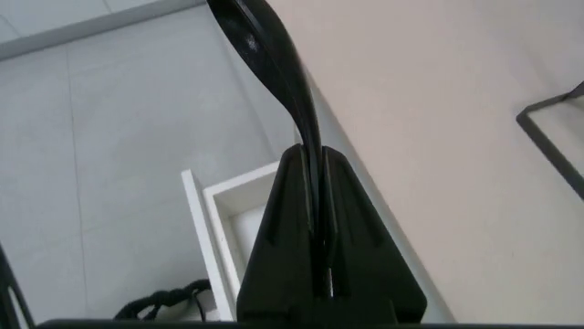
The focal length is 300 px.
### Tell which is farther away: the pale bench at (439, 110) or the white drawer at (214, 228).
white drawer

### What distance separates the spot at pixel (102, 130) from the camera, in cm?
127.2

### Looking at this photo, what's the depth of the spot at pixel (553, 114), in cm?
29.1

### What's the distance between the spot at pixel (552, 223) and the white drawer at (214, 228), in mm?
456

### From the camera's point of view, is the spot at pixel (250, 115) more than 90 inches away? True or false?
false

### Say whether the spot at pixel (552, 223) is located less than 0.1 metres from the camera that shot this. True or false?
false

